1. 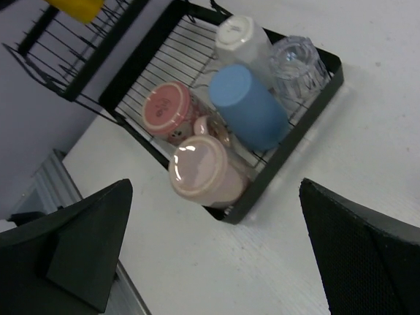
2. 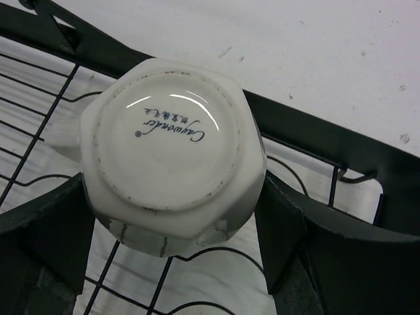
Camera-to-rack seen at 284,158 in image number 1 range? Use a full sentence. The camera sees the rack seen at 284,158 in image number 1 at a depth of 414 millimetres.
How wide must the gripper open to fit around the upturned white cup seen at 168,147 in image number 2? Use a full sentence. The real width of the upturned white cup seen at 168,147 in image number 2 is roughly 63 millimetres.
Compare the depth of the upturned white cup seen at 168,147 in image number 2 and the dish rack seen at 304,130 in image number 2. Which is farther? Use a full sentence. Between the upturned white cup seen at 168,147 in image number 2 and the dish rack seen at 304,130 in image number 2, the object deeper in the scene is the dish rack.
